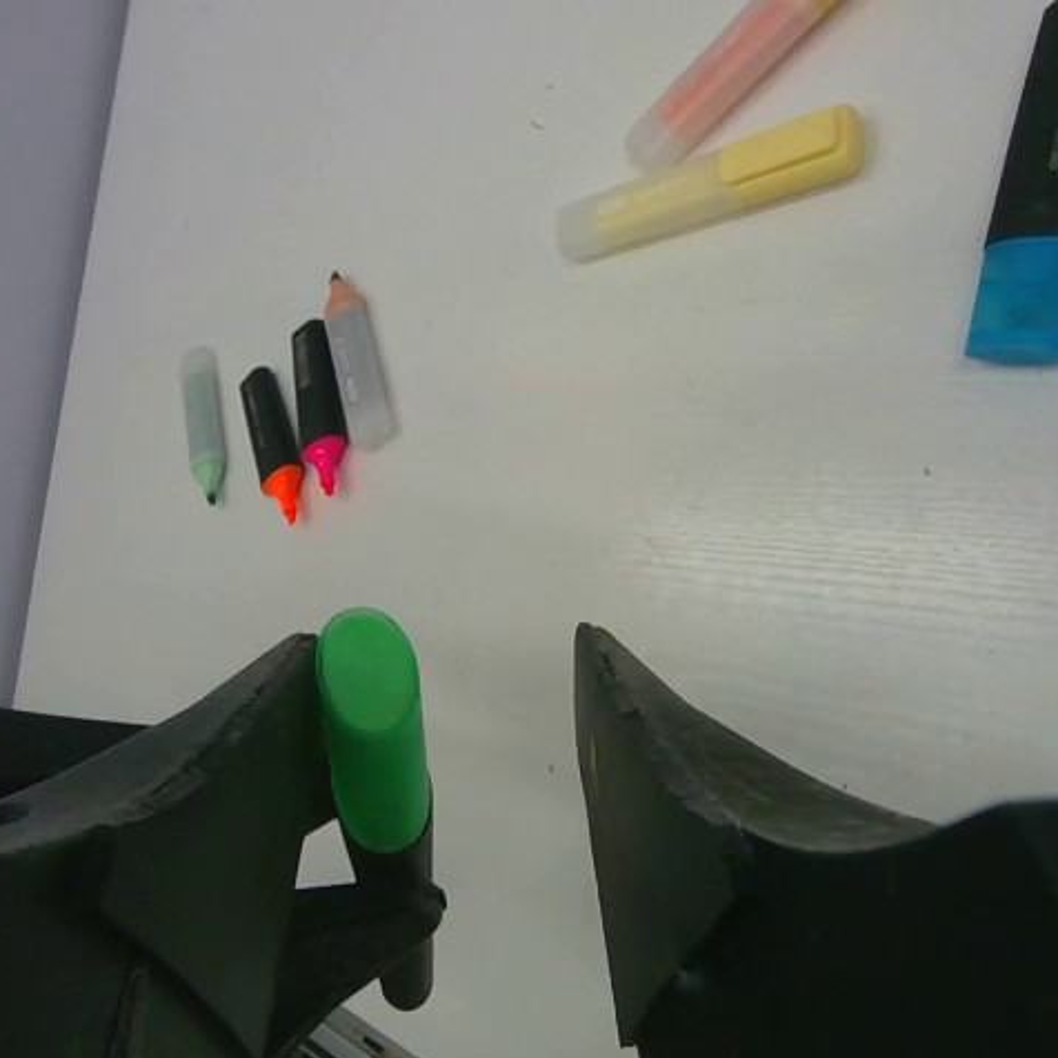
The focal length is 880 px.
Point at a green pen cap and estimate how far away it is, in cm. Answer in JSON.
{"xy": [367, 665], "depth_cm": 13.3}
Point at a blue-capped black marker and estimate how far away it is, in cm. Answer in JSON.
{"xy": [1043, 232], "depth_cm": 23.7}
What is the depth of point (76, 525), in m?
0.63
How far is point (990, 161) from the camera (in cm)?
26.3
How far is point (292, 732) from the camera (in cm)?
11.3
